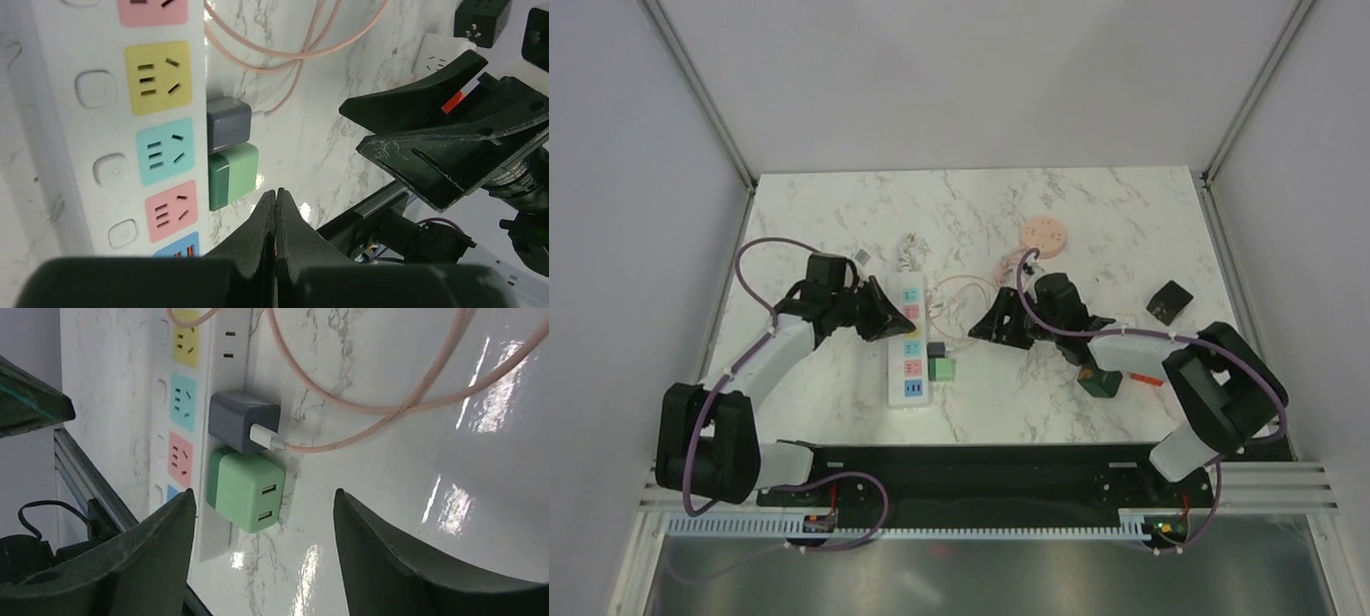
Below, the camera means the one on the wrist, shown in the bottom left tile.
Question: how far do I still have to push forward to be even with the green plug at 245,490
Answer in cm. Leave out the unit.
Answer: 4.7

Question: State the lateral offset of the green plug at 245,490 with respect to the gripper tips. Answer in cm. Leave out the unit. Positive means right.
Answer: -1.1

